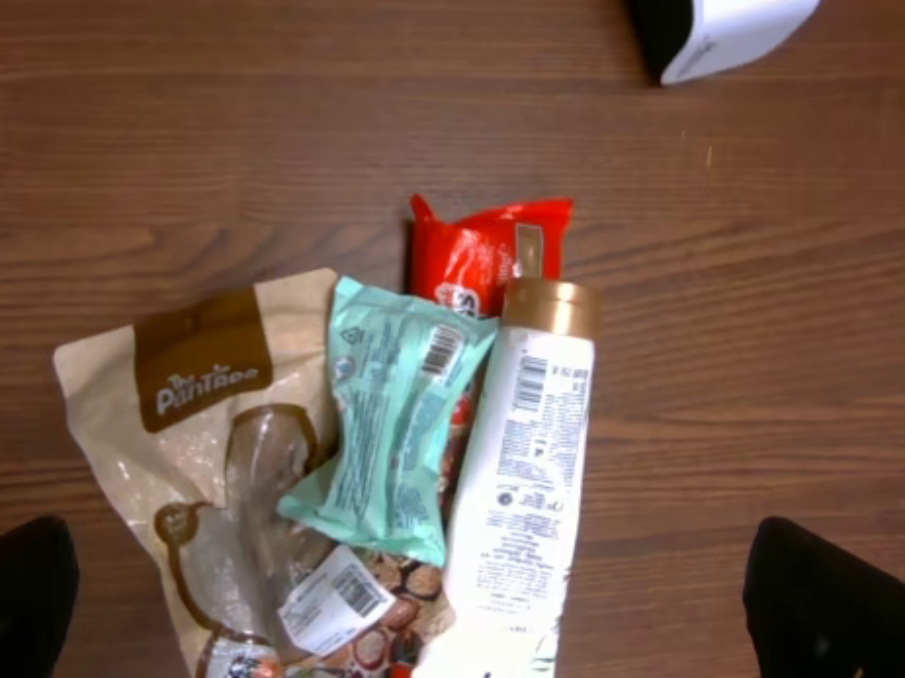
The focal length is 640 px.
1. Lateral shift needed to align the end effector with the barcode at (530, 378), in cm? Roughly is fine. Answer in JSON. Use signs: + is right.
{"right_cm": 6}
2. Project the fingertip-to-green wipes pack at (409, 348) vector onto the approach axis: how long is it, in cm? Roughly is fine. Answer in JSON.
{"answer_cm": 21}
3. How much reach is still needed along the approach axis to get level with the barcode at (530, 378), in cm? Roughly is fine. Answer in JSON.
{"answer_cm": 19}
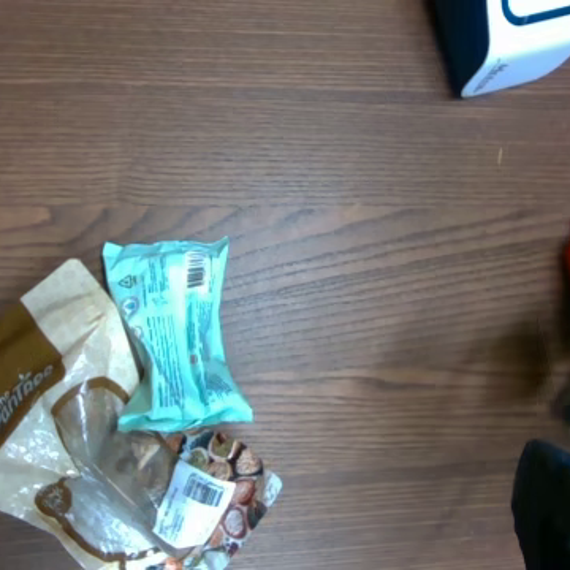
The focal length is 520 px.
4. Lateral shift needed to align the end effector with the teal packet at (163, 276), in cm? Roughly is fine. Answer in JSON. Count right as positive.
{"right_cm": -5}
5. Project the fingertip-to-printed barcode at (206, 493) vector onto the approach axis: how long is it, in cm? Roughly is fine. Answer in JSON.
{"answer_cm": 15}
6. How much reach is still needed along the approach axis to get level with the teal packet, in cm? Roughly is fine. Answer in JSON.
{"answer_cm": 23}
